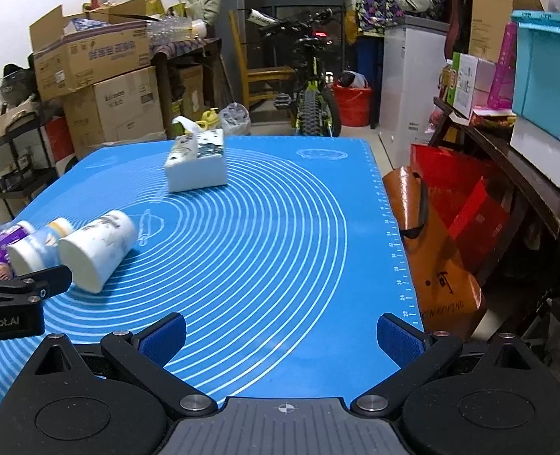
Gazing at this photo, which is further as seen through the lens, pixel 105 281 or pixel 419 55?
pixel 419 55

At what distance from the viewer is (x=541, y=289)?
1.534ft

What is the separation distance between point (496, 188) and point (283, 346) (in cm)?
83.1

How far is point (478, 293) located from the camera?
0.57m

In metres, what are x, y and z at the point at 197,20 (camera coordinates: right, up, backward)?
(-0.522, 1.317, -1.518)

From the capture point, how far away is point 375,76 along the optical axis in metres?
1.92

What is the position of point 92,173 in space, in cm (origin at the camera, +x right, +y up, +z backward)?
(-40.6, 12.3, -55.3)

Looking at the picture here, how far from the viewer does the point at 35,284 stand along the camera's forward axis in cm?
13.1

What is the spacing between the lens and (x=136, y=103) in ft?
3.73

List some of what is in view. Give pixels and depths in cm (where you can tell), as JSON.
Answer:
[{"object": "purple cup", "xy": [3, 259]}, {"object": "blue-and-white cup", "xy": [36, 247], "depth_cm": 25.7}, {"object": "white cup", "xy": [96, 246], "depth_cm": 25.8}]

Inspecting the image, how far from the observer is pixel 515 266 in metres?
0.56

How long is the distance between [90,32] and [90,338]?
1143 mm

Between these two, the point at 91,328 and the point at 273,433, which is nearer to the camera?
the point at 273,433

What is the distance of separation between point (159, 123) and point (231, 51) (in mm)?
1040

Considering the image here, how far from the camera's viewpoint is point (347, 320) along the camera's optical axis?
24.0cm

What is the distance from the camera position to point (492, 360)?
0.208 ft

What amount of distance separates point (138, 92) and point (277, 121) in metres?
1.18
